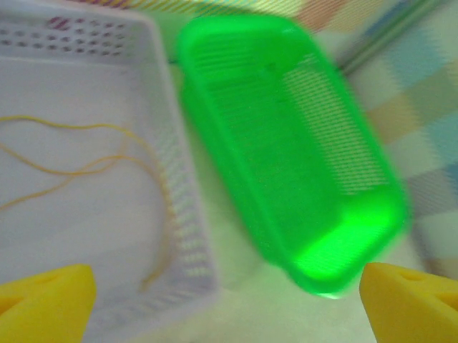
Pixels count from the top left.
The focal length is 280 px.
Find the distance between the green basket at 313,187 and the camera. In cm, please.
47 cm
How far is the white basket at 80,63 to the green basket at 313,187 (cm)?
39 cm
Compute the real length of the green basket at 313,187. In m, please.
0.37 m
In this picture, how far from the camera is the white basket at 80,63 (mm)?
362 mm
